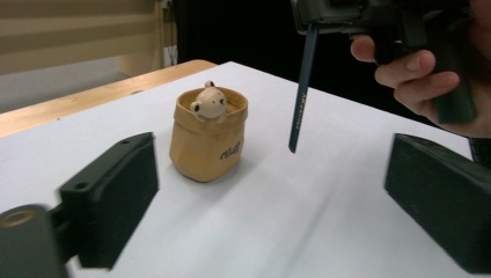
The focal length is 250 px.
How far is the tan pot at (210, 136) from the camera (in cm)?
25.7
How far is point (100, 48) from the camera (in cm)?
150.0
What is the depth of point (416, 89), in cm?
19.0
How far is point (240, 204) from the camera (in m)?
0.250
